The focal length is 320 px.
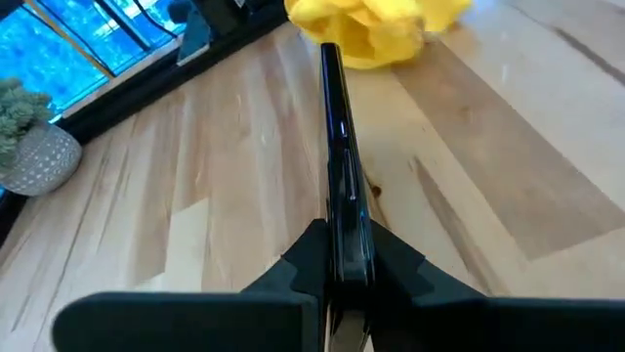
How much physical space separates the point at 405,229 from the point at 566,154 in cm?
9.3

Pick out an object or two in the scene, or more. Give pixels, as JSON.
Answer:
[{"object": "phone", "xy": [338, 167]}]

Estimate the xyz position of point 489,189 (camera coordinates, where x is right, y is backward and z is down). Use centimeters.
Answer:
(9.8, -17.7, 0.5)

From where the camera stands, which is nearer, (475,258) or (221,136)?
(475,258)

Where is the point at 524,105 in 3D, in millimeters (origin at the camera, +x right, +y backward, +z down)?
(132, -197, -47)

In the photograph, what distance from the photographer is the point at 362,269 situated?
2.93 inches

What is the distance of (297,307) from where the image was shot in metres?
0.035

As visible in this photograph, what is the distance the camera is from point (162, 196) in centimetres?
31.5

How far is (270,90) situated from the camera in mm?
340

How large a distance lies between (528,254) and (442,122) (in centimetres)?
10.2

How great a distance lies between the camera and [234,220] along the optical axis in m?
0.254

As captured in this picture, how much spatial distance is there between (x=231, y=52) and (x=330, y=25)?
0.227 m

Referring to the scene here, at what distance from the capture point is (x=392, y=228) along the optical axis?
187mm

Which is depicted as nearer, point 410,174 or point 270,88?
point 410,174

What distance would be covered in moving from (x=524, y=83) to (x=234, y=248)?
0.759 ft

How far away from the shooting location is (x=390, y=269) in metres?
0.070

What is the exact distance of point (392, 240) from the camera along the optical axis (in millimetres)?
85

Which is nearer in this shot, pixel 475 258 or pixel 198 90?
pixel 475 258
